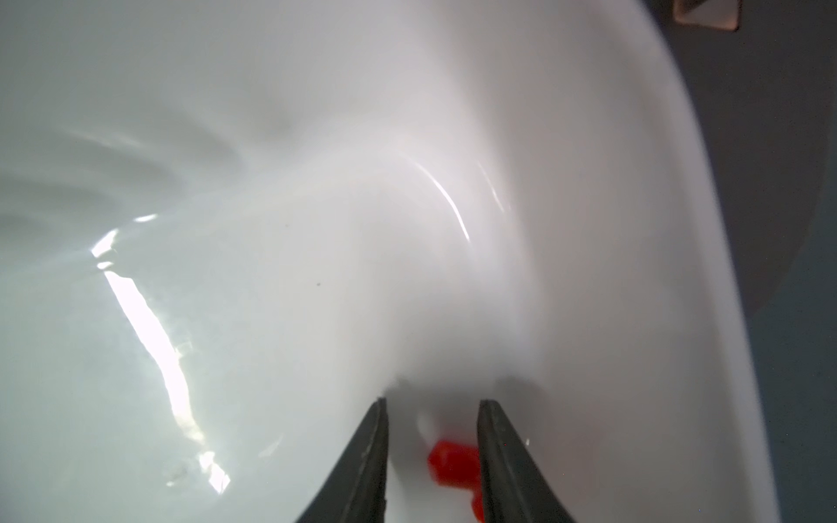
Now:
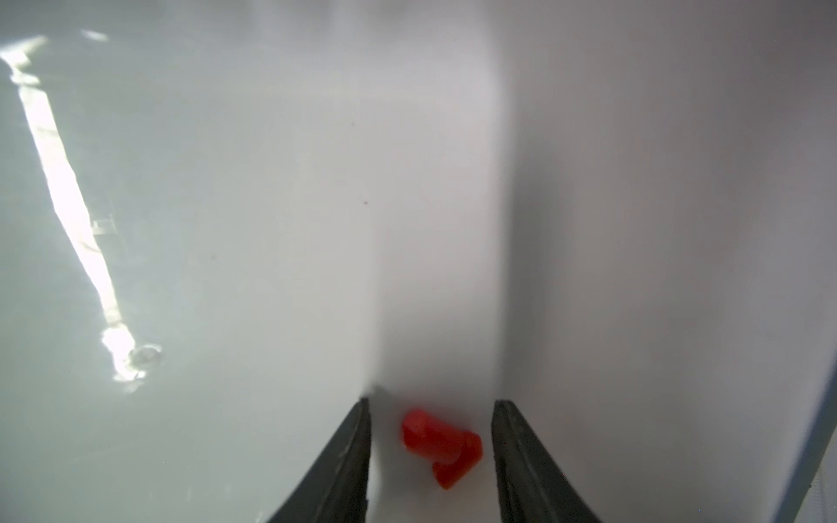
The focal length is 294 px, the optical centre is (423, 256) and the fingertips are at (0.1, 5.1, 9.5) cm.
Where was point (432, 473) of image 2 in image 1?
[471, 511]
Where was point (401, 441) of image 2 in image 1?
[431, 478]
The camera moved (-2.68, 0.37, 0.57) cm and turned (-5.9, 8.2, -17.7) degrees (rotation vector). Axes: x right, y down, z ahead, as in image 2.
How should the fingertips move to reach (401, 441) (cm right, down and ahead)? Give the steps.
Same point in image 1: (431, 478)
Lens distortion: small
With the camera's turn undone = (431, 478) rotated by (5.9, -8.2, 17.7) degrees = (330, 424)
Parallax in x = 330 - 401 = -71 px
Pixels from centre = 330 - 423 = -93 px
Depth = (focal length · move right - pixels from centre · move ahead) / parallax = (294 · (-2.68) - (-93) · 0.57) / (-71) = (-787.92 - (-53.01)) / (-71) = -734.91 / (-71) = 10.4 cm
Right of the camera ≈ -0.8 cm
Down from the camera ≈ 6.1 cm
From the fingertips = (right, down, depth) - fingertips = (-0.8, 6.1, 10.4) - (0.1, 5.1, 9.5) = (-0.9, 1.0, 0.9) cm
If I closed now, would that point be between the fingertips? maybe
